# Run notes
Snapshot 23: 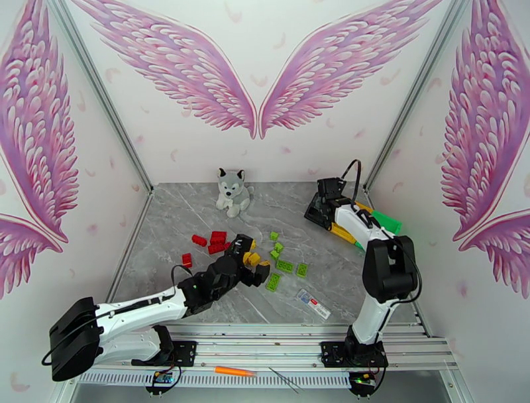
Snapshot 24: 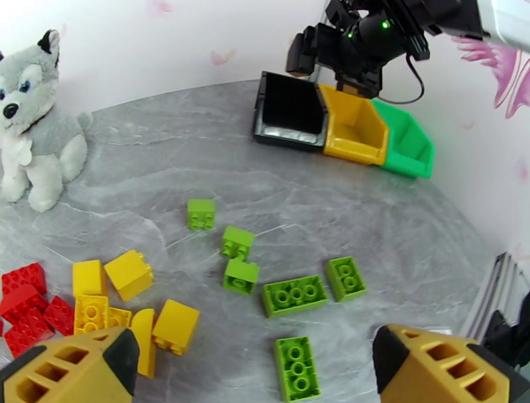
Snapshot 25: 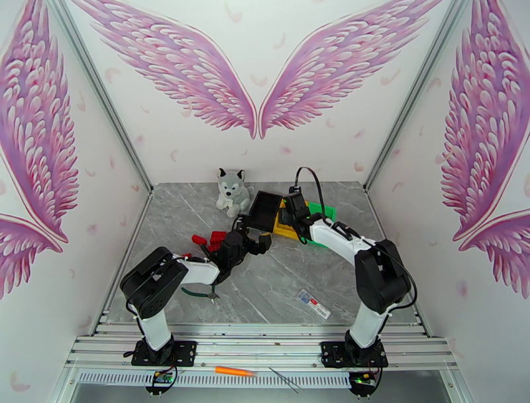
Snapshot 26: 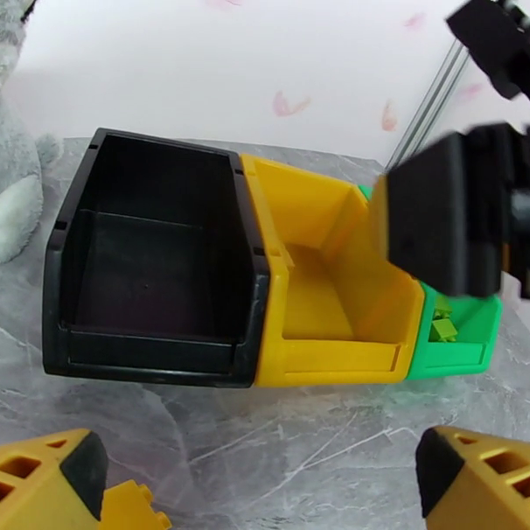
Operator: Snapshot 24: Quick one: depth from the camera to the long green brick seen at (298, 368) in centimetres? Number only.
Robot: 22.7
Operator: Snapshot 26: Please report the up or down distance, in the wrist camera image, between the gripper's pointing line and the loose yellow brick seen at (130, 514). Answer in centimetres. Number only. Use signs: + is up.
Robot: -6.9
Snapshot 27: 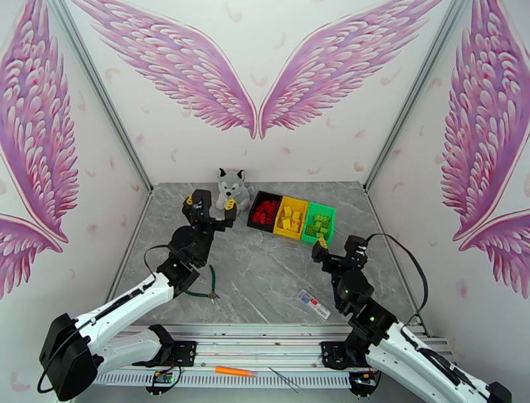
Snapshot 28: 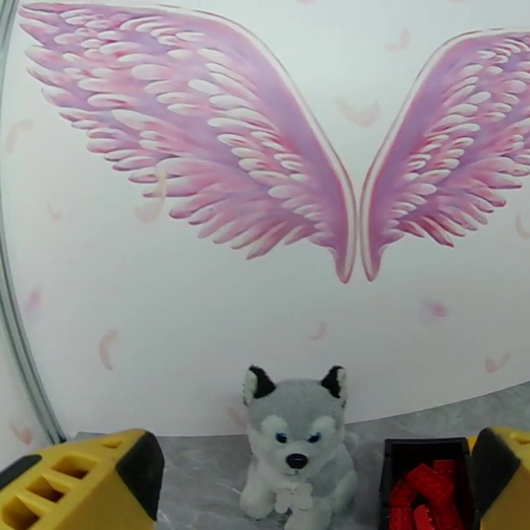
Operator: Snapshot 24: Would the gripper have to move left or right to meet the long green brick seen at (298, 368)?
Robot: right
